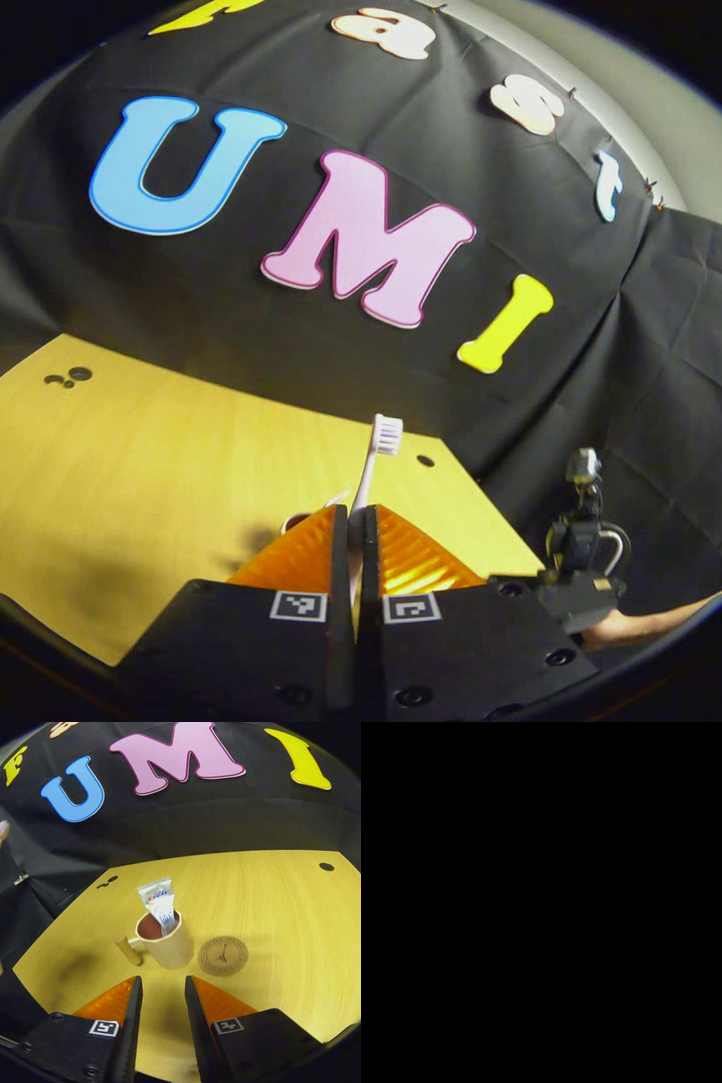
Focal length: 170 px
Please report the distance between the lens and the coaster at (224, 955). 10.6 in
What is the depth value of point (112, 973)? 11.4 in
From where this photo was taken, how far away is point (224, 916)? 13.8 in
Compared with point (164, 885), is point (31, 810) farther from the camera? Yes
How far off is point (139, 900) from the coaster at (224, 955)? 12.6 in
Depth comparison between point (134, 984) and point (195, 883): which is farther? Point (195, 883)
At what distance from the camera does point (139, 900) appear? 19.5 in
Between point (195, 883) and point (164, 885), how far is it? 11.1 in
